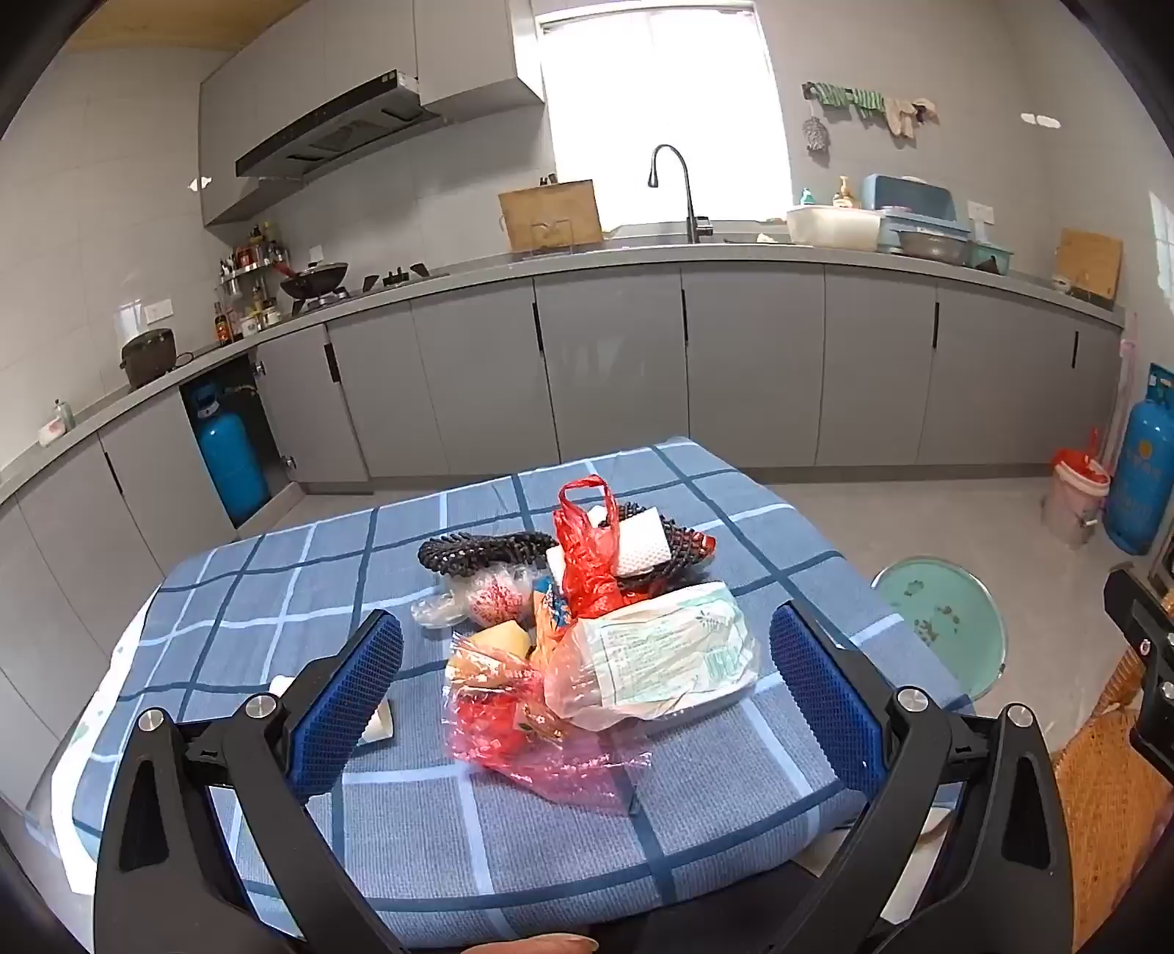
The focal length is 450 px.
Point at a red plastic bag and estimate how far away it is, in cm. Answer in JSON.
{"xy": [593, 594], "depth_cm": 34.4}
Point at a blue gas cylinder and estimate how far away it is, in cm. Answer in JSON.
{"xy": [221, 439], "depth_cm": 141.8}
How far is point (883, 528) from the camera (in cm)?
113.8
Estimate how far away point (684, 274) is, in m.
1.142
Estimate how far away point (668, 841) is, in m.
0.205
